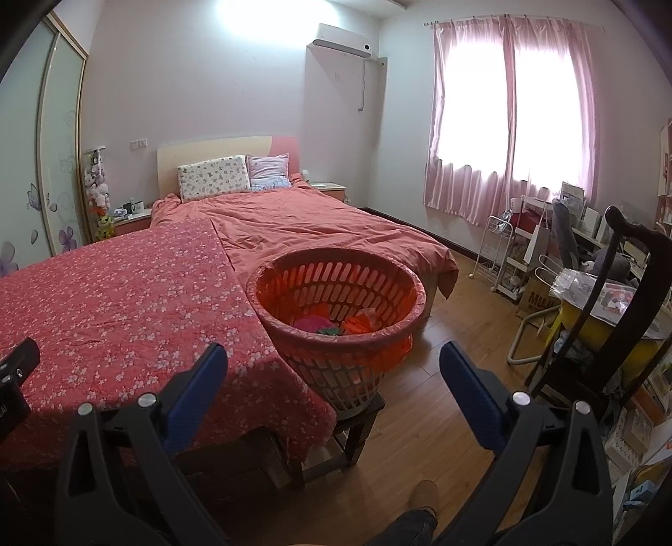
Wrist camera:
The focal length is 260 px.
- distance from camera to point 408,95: 2.4 m
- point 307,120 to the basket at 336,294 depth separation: 2.0 m
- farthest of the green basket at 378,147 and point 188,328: green basket not visible
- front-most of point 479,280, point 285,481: point 285,481
